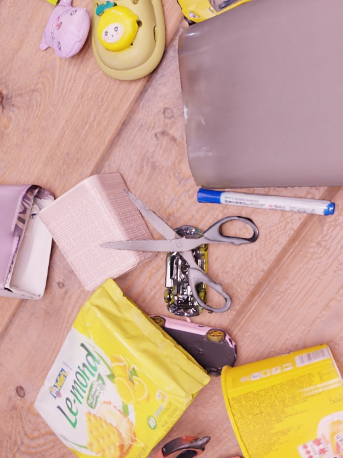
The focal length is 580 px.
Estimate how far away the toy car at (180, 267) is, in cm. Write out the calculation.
Edge pixels: (188, 224), (183, 316)
Real size across the view: about 10.6 cm
Size in the image = sqrt((188 - 183)^2 + (316 - 224)^2) = 92 px
Depth = focal length * real size / size in the image = 580 * 10.6 / 92 = 66.8 cm
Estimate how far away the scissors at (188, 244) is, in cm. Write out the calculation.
Edge pixels: (100, 245), (230, 297)
Real size across the view: about 15.3 cm
Size in the image = sqrt((230 - 100)^2 + (297 - 245)^2) = 140 px
Depth = focal length * real size / size in the image = 580 * 15.3 / 140 = 63.4 cm
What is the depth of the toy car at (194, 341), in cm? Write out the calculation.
Edge pixels: (156, 315), (218, 375)
Real size across the view: about 10.0 cm
Size in the image = sqrt((218 - 156)^2 + (375 - 315)^2) = 86 px
Depth = focal length * real size / size in the image = 580 * 10.0 / 86 = 67.4 cm
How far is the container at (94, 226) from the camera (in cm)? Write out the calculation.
Edge pixels: (74, 185), (125, 273)
Real size across the view: about 11.9 cm
Size in the image = sqrt((125 - 74)^2 + (273 - 185)^2) = 102 px
Depth = focal length * real size / size in the image = 580 * 11.9 / 102 = 67.7 cm
